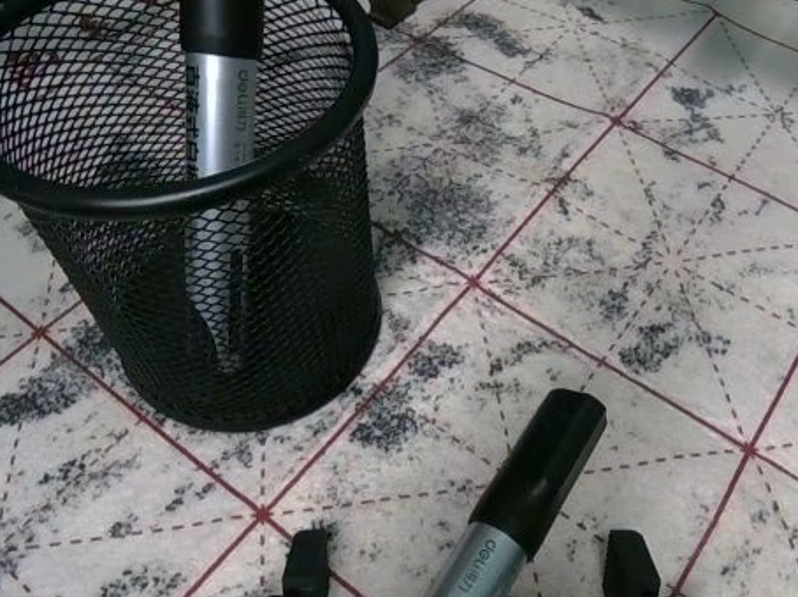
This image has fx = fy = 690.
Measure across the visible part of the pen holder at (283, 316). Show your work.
Actual size ≈ 8.6 cm
Edges: (69, 278), (375, 41)
Size in pixels = √((375 − 69)² + (278 − 41)²) = 387 px
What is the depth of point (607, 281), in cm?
23.6
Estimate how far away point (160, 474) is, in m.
0.196
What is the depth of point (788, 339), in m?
0.224
